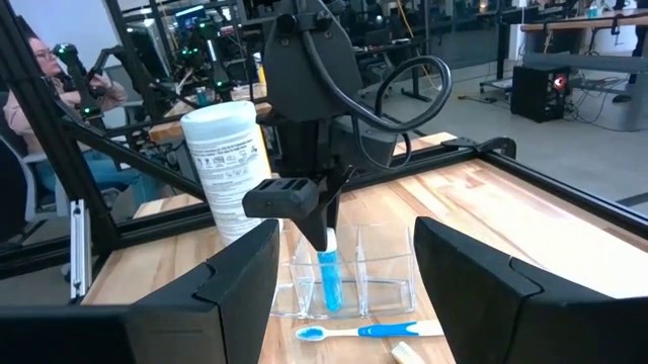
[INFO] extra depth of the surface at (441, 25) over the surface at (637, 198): 2.86 m
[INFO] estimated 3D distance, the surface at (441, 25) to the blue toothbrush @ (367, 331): 5.20 m
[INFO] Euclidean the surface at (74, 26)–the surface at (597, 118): 4.91 m
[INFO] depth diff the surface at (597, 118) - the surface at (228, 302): 2.81 m
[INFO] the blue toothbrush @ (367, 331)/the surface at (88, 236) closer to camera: The blue toothbrush @ (367, 331)
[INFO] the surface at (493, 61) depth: 4.84 m
